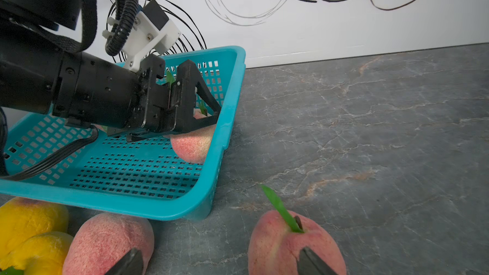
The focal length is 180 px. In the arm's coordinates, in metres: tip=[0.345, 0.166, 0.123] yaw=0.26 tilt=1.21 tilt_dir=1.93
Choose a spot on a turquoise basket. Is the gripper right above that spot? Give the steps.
Turquoise basket: pixel (117, 177)
Going straight down, the gripper lands at: (246, 264)
Offset right in the picture ≈ -0.213 m
Offset up in the picture ≈ 0.126 m
Picture right, in the arm's axes = (cos(yaw), sin(yaw)) = (cos(0.26), sin(0.26)) = (0.966, 0.257)
Picture up, in the arm's axes = (-sin(yaw), cos(yaw)) = (-0.257, 0.966)
Move = offset right · picture right + offset up · picture up = -0.213 · (0.966, 0.257) + 0.126 · (-0.257, 0.966) = (-0.238, 0.067) m
New position = tip + move = (0.345, 0.166) + (-0.238, 0.067) = (0.107, 0.233) m
Length of the move = √((-0.238)² + 0.067²) = 0.247 m
Lined up (within 0.02 m)? 0.247 ≥ 0.02, so no
